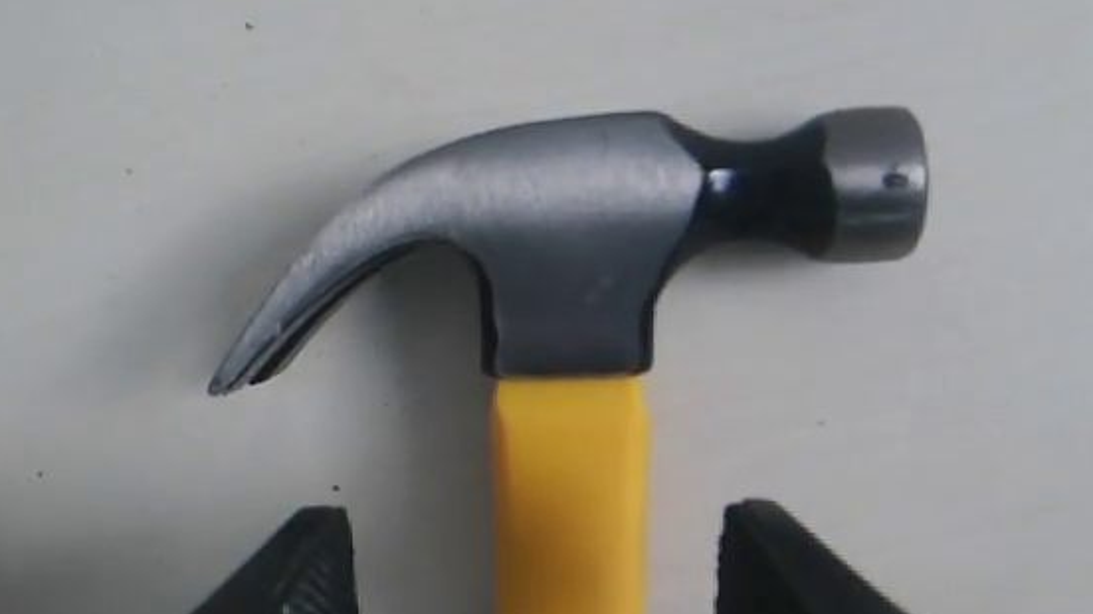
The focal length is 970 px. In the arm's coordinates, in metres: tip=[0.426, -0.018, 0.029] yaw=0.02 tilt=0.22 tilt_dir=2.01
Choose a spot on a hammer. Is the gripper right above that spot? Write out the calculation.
Hammer: at (569, 383)
Going straight down, the gripper lands at: (552, 493)
Offset right in the image: about 0.002 m
Offset up in the image: about 0.017 m
Image right, in the arm's axes = (cos(yaw), sin(yaw)) = (cos(0.02), sin(0.02)) = (1.000, 0.020)
Image up, in the arm's axes = (-sin(yaw), cos(yaw)) = (-0.020, 1.000)
Move = offset right * image right + offset up * image up = 0.002 * (1.000, 0.020) + 0.017 * (-0.020, 1.000) = (0.002, 0.017) m
New position = tip + move = (0.426, -0.018) + (0.002, 0.017) = (0.428, -0.001) m
Length of the move = sqrt(0.002^2 + 0.017^2) = 0.017 m
Lined up (within 0.02 m)? 0.017 < 0.02, so yes
